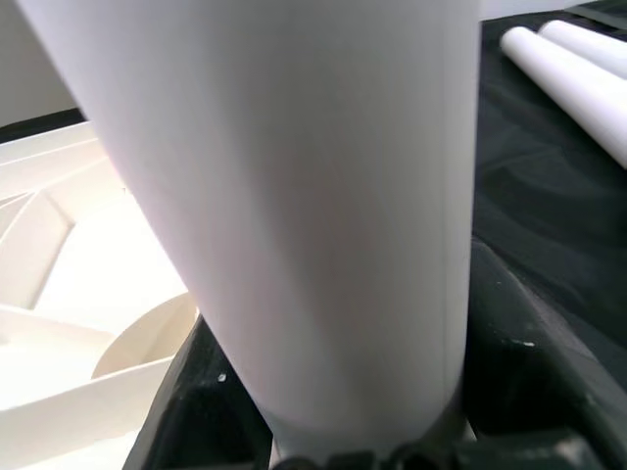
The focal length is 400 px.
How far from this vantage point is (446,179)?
0.053 metres

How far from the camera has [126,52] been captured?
4.1 centimetres

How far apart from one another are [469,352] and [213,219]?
0.043 metres

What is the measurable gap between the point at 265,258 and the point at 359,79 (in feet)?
0.081

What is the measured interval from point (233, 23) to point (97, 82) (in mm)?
18

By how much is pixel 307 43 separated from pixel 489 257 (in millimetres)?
52

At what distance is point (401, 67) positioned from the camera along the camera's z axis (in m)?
0.043

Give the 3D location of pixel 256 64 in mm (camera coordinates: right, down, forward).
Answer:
(-6, -17, 40)

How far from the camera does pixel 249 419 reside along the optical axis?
0.063 m

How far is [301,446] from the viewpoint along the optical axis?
64 mm

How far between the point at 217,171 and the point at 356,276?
2.3 cm

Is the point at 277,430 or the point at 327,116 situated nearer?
the point at 327,116

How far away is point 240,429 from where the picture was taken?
62 mm

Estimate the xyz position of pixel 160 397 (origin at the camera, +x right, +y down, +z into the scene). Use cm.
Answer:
(-2.4, 2.6, 6.1)

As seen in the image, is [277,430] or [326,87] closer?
[326,87]

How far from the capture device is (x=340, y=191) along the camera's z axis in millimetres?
47

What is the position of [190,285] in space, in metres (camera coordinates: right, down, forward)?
(-0.019, 0.008, 0.060)

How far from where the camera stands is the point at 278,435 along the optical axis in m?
0.065

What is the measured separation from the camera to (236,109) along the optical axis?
1.66 inches
